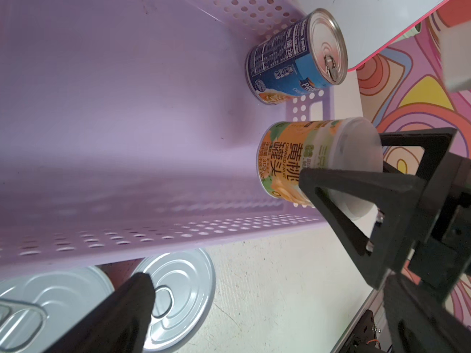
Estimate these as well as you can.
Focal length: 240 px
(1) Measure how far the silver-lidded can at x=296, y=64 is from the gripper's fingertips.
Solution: 9.5 in
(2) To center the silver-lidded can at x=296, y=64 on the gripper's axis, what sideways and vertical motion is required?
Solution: 1.4 in right; 1.7 in up
